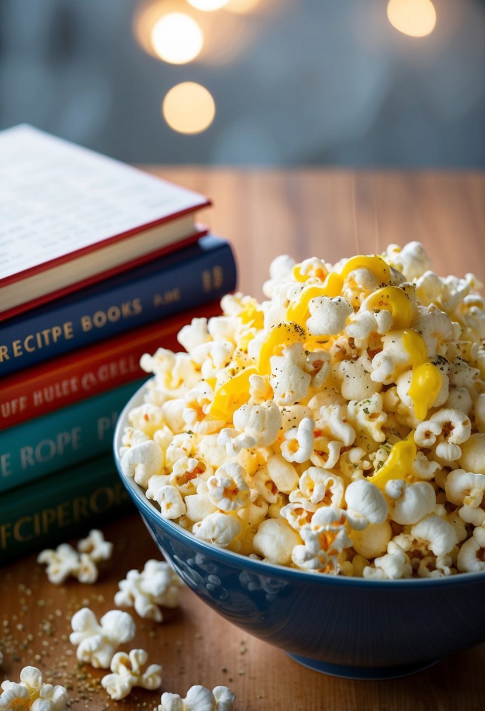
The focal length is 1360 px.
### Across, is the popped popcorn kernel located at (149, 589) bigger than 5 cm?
no

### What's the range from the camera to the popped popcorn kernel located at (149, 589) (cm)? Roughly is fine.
About 75 cm from the camera.

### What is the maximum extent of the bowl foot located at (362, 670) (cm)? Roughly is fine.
Around 8 cm long.

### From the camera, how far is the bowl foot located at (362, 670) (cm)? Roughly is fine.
About 70 cm.

